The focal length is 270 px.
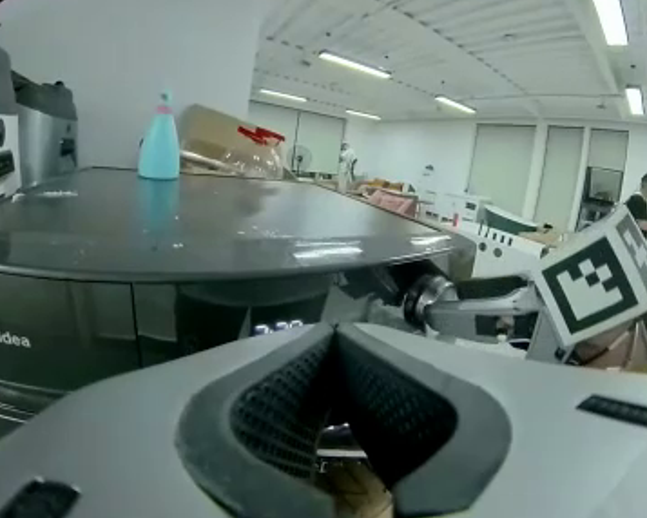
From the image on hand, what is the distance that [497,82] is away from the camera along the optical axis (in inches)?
124.35

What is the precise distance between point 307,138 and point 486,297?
21.003 feet

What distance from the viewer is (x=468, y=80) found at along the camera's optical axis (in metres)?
3.360

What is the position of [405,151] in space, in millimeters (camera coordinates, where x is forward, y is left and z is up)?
(5155, -1693, 2175)

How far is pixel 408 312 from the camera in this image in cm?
28.5

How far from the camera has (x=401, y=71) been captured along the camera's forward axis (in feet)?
11.807

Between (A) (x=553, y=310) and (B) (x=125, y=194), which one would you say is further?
(B) (x=125, y=194)

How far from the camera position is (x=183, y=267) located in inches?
7.00

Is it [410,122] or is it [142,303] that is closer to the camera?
[142,303]

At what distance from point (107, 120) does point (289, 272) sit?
63.06 inches

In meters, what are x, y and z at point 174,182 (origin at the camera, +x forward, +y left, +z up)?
(0.477, 0.289, 0.137)

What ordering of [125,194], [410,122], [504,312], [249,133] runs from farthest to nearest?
[410,122]
[249,133]
[125,194]
[504,312]

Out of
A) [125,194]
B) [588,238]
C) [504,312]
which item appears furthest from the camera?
[125,194]

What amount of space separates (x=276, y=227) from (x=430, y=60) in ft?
13.640

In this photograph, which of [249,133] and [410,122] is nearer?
[249,133]

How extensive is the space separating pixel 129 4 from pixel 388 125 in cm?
524.7

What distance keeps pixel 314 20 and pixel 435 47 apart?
1.571m

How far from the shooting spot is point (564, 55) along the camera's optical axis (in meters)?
1.896

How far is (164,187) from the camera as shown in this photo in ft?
1.366

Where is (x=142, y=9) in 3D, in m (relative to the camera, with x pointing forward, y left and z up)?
(0.893, 0.988, 1.225)

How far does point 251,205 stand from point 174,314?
0.242 m

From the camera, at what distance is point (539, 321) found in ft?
0.585

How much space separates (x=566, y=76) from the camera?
7.690ft
